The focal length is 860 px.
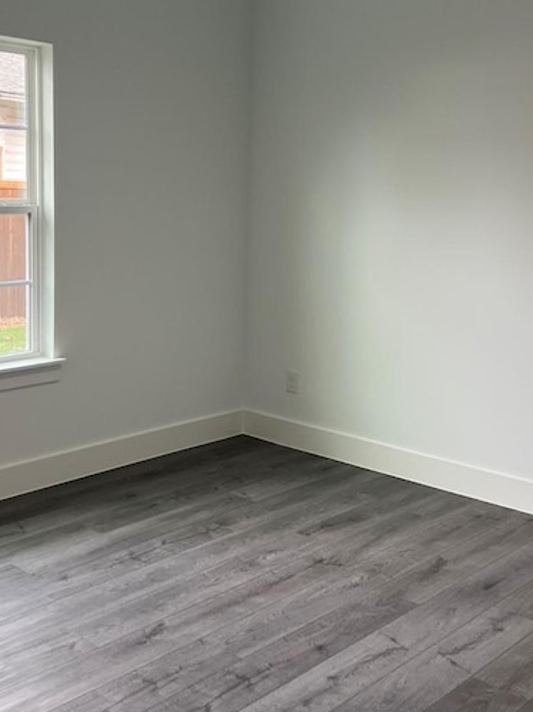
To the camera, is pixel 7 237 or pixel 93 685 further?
pixel 7 237

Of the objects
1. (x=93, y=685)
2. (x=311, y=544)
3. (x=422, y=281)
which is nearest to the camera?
(x=93, y=685)

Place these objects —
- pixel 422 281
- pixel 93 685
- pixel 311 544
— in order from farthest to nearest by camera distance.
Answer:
pixel 422 281, pixel 311 544, pixel 93 685

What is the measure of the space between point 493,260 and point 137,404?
1.95 metres

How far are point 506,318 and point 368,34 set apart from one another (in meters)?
1.61

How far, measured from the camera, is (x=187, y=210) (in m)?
4.69

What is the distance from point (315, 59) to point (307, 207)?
81 centimetres

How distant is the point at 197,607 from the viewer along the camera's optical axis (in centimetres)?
311

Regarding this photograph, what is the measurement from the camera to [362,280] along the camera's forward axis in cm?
460

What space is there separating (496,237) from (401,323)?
67 centimetres

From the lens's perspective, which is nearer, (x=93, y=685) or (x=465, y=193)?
(x=93, y=685)

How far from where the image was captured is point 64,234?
13.4 ft

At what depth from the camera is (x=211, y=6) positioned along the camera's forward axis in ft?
15.1

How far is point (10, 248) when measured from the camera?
3.96m

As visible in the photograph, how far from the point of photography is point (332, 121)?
15.1 feet

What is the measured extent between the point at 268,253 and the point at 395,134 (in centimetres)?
106

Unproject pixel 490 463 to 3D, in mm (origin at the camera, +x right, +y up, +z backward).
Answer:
(1056, -497, -4248)

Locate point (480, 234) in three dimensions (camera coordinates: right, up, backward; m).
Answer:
(1.01, 0.58, -4.13)

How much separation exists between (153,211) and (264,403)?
136 centimetres

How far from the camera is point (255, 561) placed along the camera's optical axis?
3.49m

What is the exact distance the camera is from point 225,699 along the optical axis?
8.47 feet

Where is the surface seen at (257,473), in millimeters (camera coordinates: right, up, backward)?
(-53, -598, -4554)
